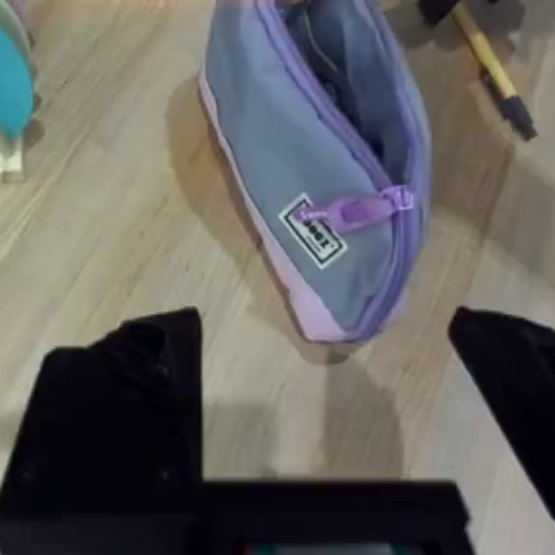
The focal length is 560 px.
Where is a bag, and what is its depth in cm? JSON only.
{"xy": [307, 87], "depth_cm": 28.0}
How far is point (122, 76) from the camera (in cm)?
39.7
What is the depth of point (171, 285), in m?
0.349
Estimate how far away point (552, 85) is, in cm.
42.6
